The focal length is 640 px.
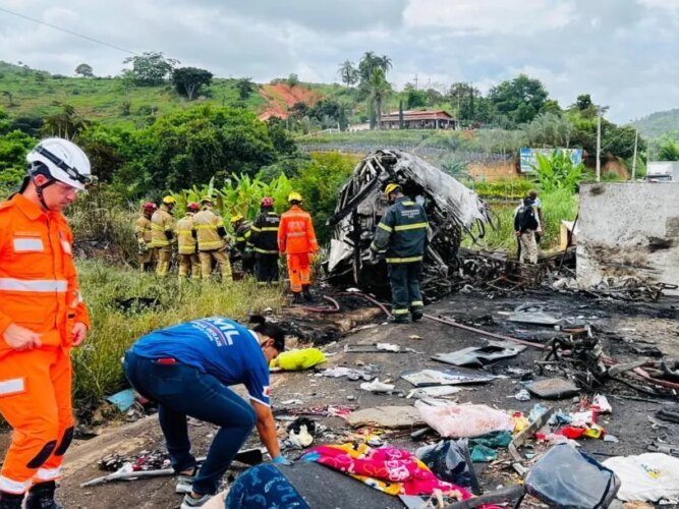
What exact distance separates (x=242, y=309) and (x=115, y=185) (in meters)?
16.4

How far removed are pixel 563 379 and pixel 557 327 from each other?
7.88ft

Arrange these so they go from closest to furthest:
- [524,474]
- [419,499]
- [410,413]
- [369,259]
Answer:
[419,499] < [524,474] < [410,413] < [369,259]

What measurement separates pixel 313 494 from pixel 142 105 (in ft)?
219

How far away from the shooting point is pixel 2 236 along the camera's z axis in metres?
3.01

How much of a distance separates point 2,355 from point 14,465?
1.66 ft

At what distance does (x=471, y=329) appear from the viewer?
763 cm

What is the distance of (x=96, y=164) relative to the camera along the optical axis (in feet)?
70.9

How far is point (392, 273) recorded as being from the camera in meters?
7.88

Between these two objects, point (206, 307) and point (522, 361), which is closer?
point (522, 361)

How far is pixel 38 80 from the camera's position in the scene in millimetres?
74867

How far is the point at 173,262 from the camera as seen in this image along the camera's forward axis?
12.9 m

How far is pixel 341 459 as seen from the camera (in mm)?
3086

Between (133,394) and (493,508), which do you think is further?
(133,394)

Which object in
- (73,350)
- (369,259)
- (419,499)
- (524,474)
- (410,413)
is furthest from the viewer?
(369,259)

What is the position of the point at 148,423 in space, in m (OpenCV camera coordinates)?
(-1.49, 1.32, 5.04)

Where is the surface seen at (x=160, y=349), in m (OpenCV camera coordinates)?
(-0.88, 0.47, 3.18)

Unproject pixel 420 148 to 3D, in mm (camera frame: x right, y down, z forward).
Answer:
(5877, -7666, 45755)

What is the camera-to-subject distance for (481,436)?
4230 mm

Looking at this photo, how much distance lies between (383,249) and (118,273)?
5.06m

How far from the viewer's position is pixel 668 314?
8562mm

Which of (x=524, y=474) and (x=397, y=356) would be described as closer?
(x=524, y=474)

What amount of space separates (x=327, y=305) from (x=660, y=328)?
4.46m
